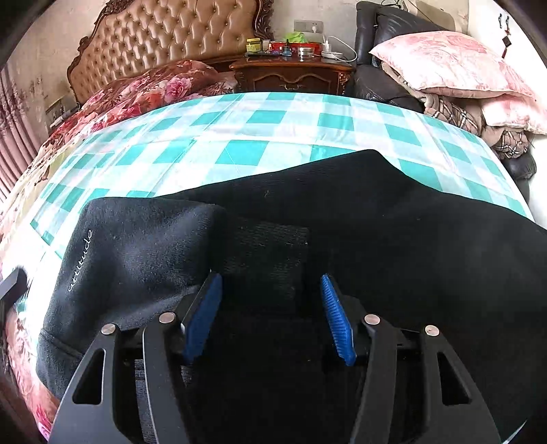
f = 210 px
Query: Say which is more distant from the camera: the spot at (173, 167) or the spot at (290, 212).
Result: The spot at (173, 167)
Query: From the spot at (346, 215), how far is the spot at (290, 212)?
Result: 42mm
Query: If I'm looking through this camera, how far away is the spot at (248, 356)?
Result: 91mm
Query: how much farther is the spot at (328, 161) compared to the spot at (439, 249)
Result: 45mm
